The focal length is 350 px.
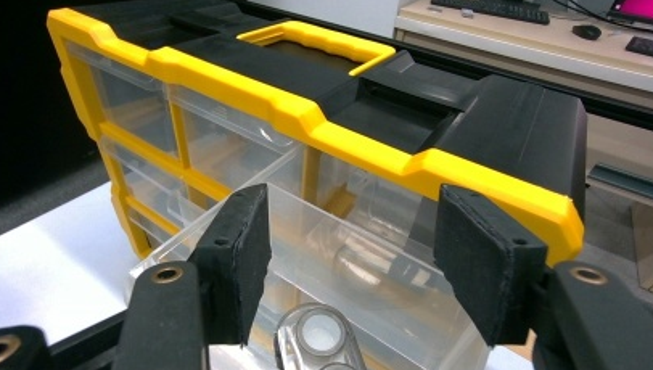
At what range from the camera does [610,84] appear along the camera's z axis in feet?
3.44

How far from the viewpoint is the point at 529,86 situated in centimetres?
24.5

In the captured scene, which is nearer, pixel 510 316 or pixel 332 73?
pixel 510 316

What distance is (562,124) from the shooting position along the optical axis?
0.658 ft

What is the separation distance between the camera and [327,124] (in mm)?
188

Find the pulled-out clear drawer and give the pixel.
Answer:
(320, 277)

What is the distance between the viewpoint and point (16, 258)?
0.46 meters

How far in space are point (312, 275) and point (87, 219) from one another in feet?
1.57

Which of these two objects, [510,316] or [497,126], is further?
[497,126]

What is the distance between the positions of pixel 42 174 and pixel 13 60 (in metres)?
0.48

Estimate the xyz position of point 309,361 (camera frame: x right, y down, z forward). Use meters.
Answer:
(-0.008, 0.085, 0.168)

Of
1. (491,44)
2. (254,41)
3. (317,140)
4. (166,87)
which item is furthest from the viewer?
(491,44)

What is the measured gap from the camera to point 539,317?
2.71 inches

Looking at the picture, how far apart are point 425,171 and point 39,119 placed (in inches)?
64.04

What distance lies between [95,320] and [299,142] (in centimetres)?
37.6

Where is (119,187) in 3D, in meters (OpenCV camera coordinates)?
(-0.228, 0.003, 0.382)

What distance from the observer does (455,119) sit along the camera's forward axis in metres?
0.19

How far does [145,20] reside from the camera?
28.9 centimetres
